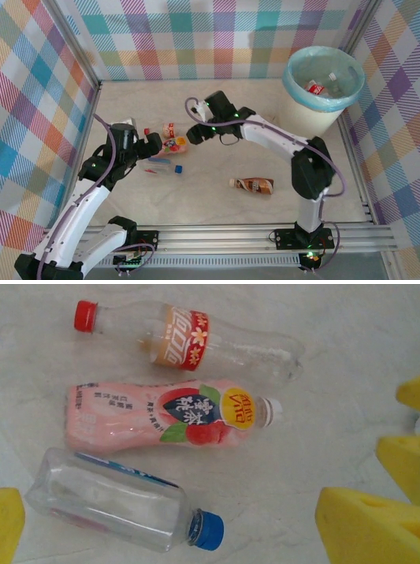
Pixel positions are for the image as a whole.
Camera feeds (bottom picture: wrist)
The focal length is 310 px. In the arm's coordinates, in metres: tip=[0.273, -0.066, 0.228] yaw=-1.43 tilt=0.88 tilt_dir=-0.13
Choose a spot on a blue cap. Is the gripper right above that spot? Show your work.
Blue cap: at (211, 531)
Going straight down, the gripper lands at: (103, 509)
Offset right in the picture ≈ 0.093 m
Offset up in the picture ≈ -0.018 m
Picture right, in the arm's axes = (cos(yaw), sin(yaw)) = (cos(-1.43), sin(-1.43)) = (0.140, -0.990)
Picture up, in the arm's axes = (-sin(yaw), cos(yaw)) = (0.990, 0.140)
Move = offset right × picture right + offset up × picture up = 0.093 × (0.140, -0.990) + (-0.018) × (0.990, 0.140) = (-0.005, -0.095) m
Goal = tip + move = (0.273, -0.066) + (-0.005, -0.095) = (0.268, -0.161) m
Length of the move = √((-0.005)² + (-0.095)²) = 0.095 m
Lined up (within 0.02 m)? 0.095 ≥ 0.02, so no
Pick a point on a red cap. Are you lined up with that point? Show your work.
Red cap: at (85, 316)
Going straight down, the gripper lands at: (103, 509)
Offset right in the picture ≈ -0.029 m
Offset up in the picture ≈ 0.168 m
Picture right, in the arm's axes = (cos(yaw), sin(yaw)) = (cos(-1.43), sin(-1.43)) = (0.140, -0.990)
Picture up, in the arm's axes = (-sin(yaw), cos(yaw)) = (0.990, 0.140)
Move = offset right × picture right + offset up × picture up = -0.029 × (0.140, -0.990) + 0.168 × (0.990, 0.140) = (0.162, 0.052) m
Goal = tip + move = (0.273, -0.066) + (0.162, 0.052) = (0.435, -0.014) m
Length of the move = √(0.162² + 0.052²) = 0.170 m
Lined up (within 0.02 m)? 0.170 ≥ 0.02, so no
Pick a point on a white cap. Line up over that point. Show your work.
White cap: at (275, 410)
Going straight down, the gripper lands at: (103, 509)
Offset right in the picture ≈ 0.161 m
Offset up in the picture ≈ 0.090 m
Picture right, in the arm's axes = (cos(yaw), sin(yaw)) = (cos(-1.43), sin(-1.43)) = (0.140, -0.990)
Picture up, in the arm's axes = (-sin(yaw), cos(yaw)) = (0.990, 0.140)
Move = offset right × picture right + offset up × picture up = 0.161 × (0.140, -0.990) + 0.090 × (0.990, 0.140) = (0.112, -0.147) m
Goal = tip + move = (0.273, -0.066) + (0.112, -0.147) = (0.385, -0.213) m
Length of the move = √(0.112² + (-0.147)²) = 0.185 m
Lined up before the move (within 0.02 m)? 0.185 ≥ 0.02, so no
